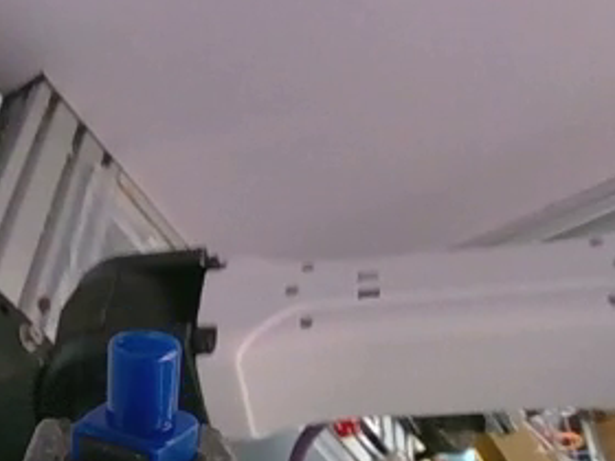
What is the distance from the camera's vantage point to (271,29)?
65.4 centimetres

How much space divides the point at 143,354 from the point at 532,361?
0.850 feet

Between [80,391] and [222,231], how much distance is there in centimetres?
40.5

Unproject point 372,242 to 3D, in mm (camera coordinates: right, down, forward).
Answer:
(47, 11, 762)

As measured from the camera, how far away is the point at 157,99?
68.1cm

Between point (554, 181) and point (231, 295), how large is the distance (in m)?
0.416

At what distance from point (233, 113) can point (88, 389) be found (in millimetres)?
372

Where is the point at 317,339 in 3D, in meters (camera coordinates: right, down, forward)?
(0.002, 0.040, 0.349)

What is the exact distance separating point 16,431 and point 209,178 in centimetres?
35.4

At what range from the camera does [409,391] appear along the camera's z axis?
1.171 ft

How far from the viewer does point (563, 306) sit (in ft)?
1.127

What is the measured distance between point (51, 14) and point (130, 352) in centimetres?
57.3

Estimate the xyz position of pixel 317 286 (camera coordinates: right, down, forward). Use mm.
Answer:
(2, 22, 372)

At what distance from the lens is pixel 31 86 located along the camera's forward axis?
660 mm

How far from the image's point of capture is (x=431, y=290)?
360 mm

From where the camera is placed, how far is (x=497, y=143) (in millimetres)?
711

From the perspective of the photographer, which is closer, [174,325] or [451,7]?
[174,325]

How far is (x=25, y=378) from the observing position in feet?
1.398

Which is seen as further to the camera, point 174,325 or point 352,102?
point 352,102

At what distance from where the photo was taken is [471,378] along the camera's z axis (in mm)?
354

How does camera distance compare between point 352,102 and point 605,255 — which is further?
point 352,102
